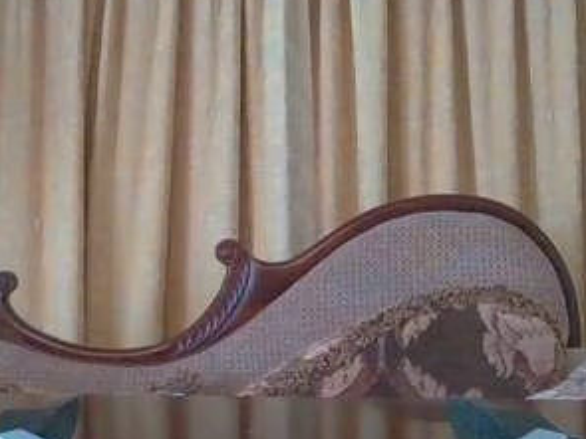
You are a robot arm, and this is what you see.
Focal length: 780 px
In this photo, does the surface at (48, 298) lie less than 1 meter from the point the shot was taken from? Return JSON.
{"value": false}
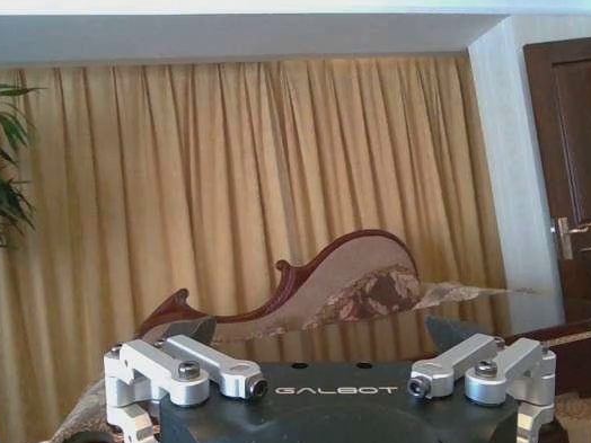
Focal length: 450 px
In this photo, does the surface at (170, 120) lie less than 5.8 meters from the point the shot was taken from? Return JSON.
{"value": true}
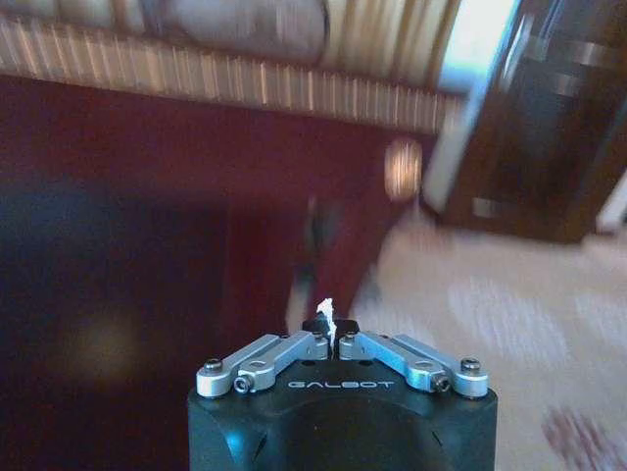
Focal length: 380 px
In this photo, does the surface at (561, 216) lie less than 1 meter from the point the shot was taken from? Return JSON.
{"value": false}
